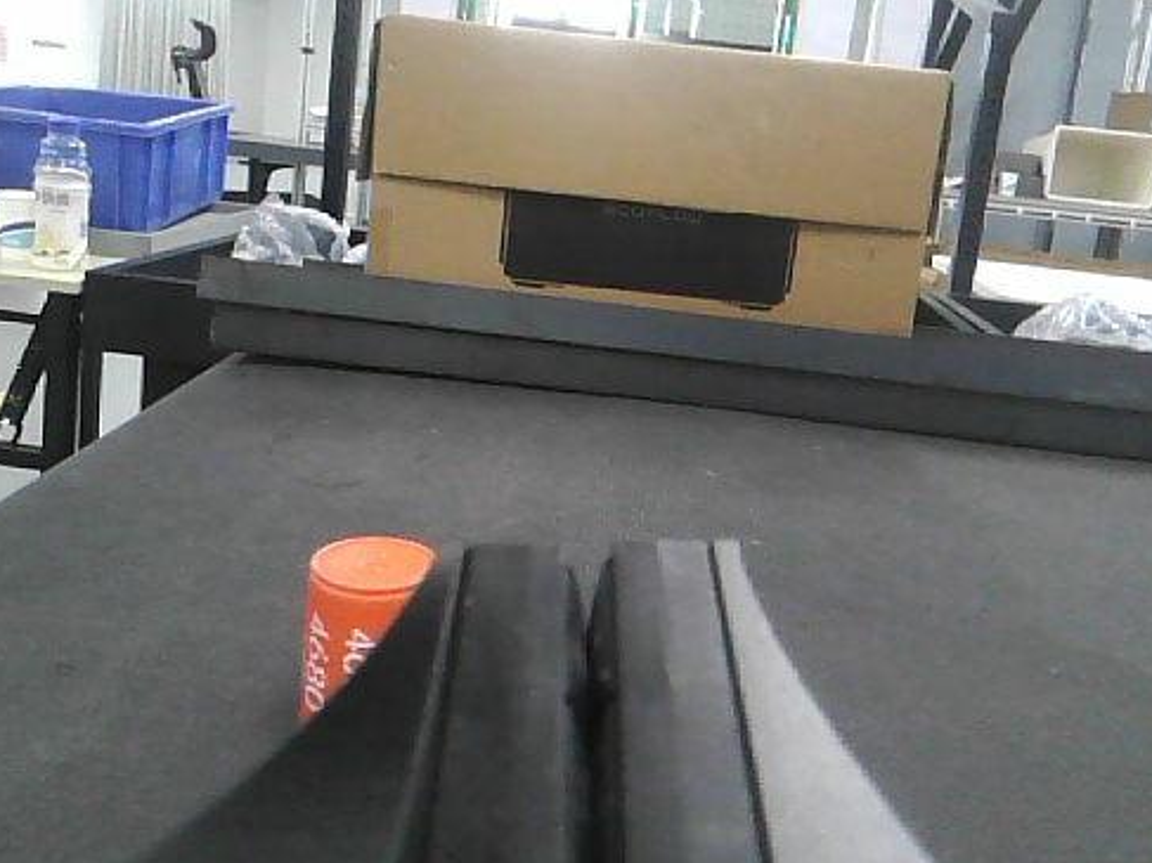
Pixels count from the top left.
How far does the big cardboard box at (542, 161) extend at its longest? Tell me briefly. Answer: Maybe 1.5 ft.
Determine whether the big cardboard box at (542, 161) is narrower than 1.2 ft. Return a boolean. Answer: True
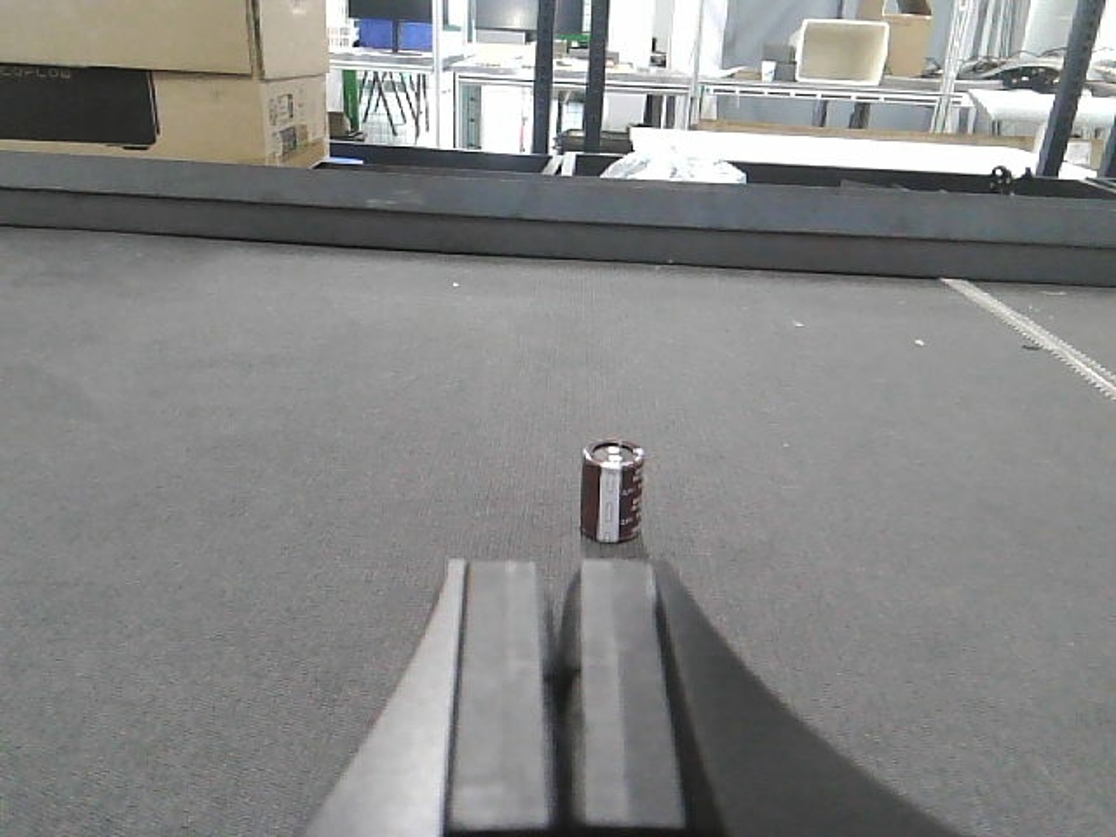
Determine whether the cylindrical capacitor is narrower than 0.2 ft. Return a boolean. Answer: True
